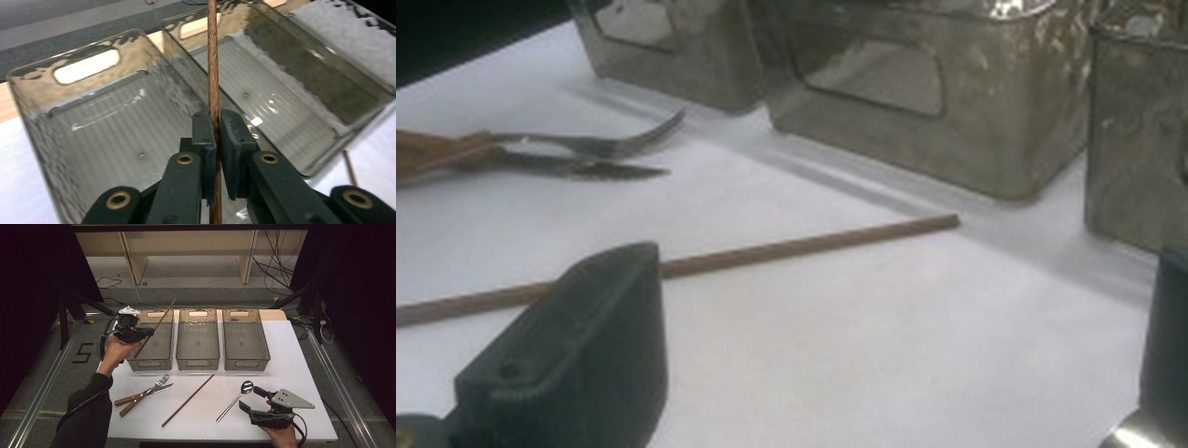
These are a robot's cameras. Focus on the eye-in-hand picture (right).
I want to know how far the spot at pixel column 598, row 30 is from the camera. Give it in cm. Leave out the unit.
43.9
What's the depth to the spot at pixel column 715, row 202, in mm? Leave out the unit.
320
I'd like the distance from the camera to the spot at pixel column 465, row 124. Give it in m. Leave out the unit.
0.448
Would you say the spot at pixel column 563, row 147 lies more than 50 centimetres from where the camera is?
no
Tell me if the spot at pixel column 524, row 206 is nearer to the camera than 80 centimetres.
yes
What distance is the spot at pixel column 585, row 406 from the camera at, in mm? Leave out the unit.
73
